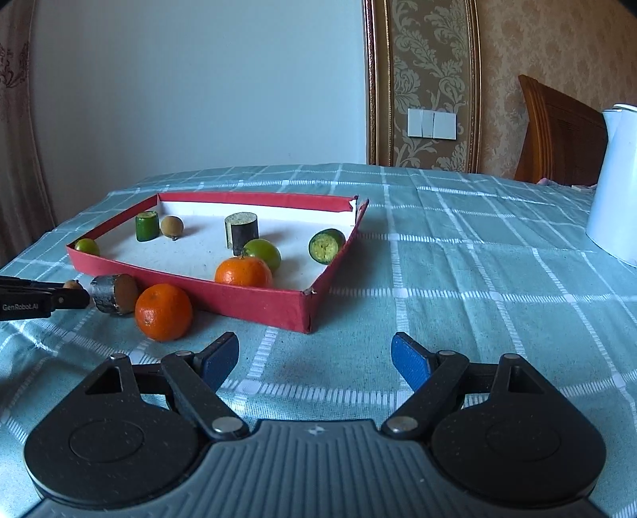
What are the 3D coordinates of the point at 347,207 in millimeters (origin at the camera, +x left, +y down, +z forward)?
(-37, -67, 342)

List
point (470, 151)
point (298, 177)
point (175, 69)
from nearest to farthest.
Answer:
point (298, 177)
point (175, 69)
point (470, 151)

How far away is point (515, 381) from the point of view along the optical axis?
73 mm

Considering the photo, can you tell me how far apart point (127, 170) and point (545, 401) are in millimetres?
1127

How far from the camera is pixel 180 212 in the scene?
415 millimetres

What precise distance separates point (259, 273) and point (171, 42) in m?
0.941

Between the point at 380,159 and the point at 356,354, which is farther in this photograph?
the point at 380,159

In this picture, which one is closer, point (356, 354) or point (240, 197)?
point (356, 354)

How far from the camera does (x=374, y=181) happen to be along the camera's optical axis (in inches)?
20.90

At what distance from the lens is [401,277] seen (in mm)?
257

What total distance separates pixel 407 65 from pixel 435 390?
3.051 feet

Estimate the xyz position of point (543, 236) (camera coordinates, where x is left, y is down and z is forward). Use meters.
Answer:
(-0.320, -0.041, 0.326)

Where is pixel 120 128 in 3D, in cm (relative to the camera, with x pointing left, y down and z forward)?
(66.0, -46.2, 77.5)

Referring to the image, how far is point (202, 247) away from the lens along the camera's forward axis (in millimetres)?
316

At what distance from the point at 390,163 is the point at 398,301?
2.411 ft

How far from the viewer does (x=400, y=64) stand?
2.322ft

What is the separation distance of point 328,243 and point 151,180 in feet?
2.184

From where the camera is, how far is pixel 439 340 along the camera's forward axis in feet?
0.612

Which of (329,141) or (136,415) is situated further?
(329,141)

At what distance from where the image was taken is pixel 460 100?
0.771 meters

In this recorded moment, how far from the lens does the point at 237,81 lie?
2.505 feet

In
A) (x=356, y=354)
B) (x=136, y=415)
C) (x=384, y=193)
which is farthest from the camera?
(x=384, y=193)

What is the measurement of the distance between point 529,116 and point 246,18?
1.030 meters
